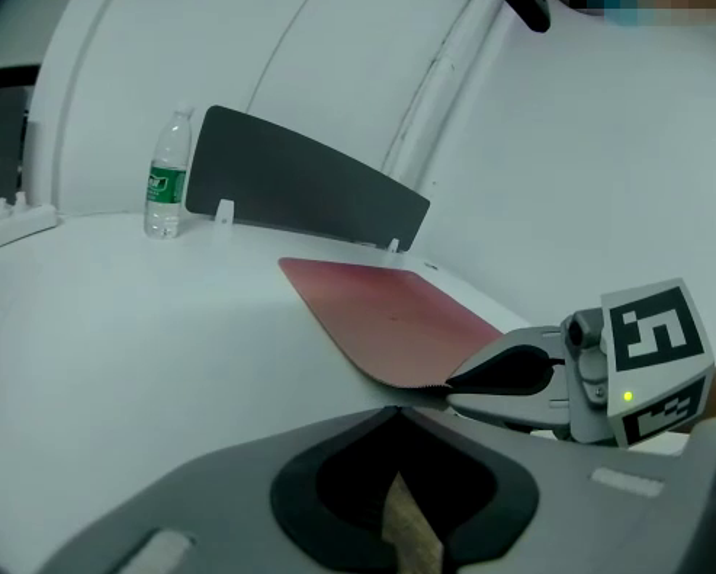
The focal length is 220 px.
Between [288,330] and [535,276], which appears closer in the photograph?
[288,330]

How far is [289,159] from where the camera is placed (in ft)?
1.67

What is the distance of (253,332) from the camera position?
23.0 cm

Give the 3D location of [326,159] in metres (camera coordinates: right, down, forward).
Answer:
(-0.092, -0.340, 0.553)

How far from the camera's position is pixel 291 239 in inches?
22.50

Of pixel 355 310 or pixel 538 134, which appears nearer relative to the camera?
pixel 355 310

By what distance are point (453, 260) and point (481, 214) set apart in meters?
0.25

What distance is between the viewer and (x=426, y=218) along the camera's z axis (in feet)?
3.53

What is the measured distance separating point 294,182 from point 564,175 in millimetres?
981

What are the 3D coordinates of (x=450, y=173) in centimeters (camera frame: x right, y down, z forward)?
(44.2, -57.5, 97.0)

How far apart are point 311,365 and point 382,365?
0.277 ft

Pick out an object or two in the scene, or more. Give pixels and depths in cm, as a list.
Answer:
- mat [394, 321]: 35.5 cm

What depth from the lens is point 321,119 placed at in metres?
0.60

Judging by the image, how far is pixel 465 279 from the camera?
93.1cm

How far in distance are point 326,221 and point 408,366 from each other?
0.53m

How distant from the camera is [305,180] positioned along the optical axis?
56.1cm

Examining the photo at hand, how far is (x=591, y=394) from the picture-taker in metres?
0.08

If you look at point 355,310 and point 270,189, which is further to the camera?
point 270,189
